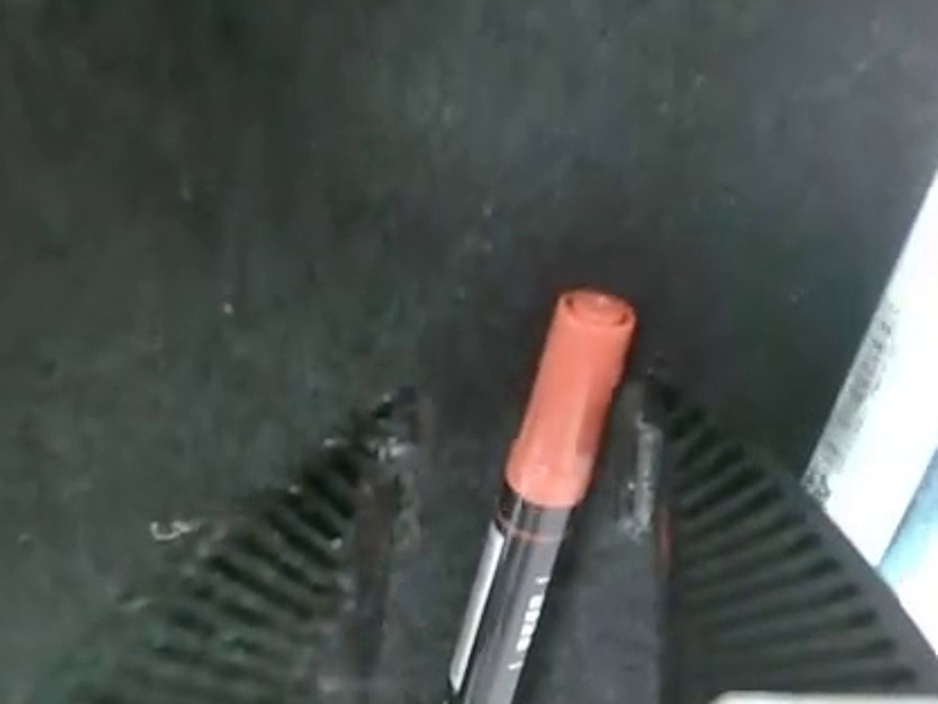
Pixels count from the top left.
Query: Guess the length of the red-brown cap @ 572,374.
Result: 2.9cm
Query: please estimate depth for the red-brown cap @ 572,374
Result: 12.3cm
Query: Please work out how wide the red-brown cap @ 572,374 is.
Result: 1.0cm
